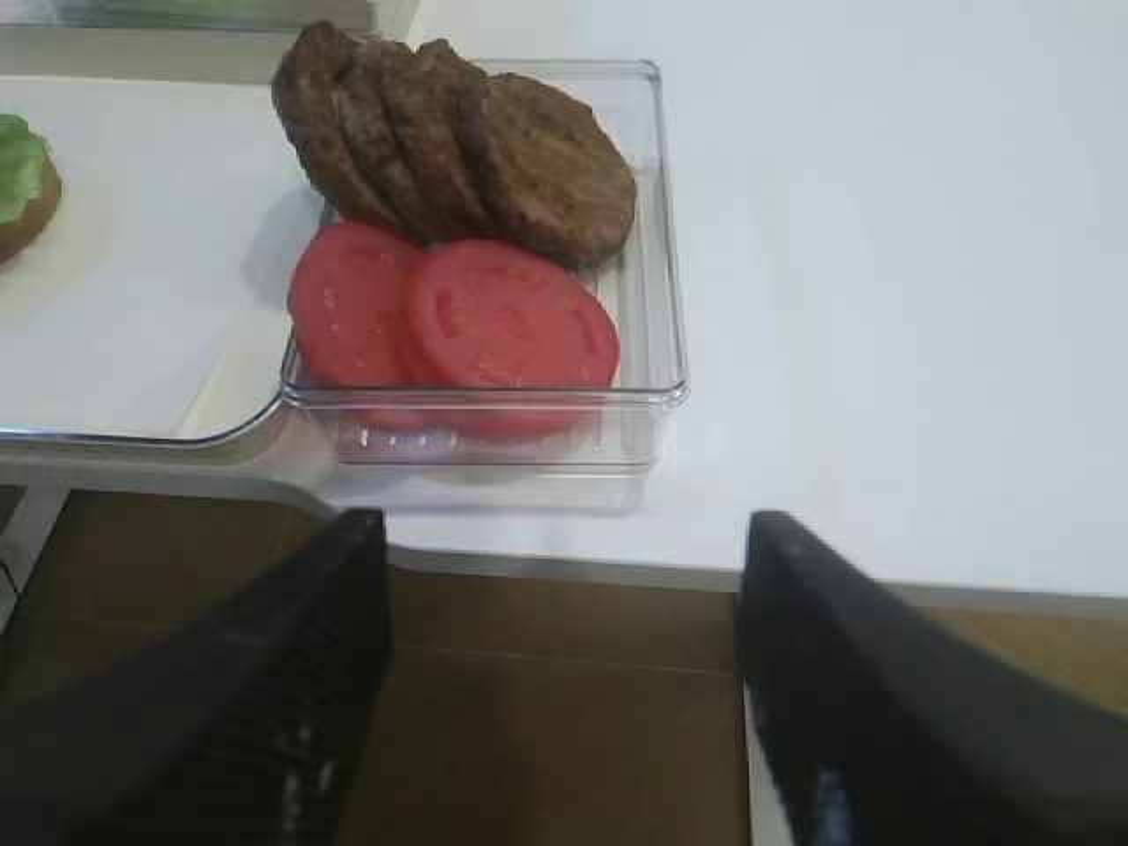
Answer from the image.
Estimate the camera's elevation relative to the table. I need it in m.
0.268
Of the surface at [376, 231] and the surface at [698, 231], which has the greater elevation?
surface at [376, 231]
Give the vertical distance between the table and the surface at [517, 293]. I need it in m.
0.030
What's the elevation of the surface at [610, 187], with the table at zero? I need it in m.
0.025
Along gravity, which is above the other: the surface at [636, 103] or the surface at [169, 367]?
surface at [636, 103]
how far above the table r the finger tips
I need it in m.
0.155
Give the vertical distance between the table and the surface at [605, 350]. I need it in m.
0.016
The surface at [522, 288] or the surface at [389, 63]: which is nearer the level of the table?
surface at [522, 288]
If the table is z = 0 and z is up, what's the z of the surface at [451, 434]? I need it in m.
0.020
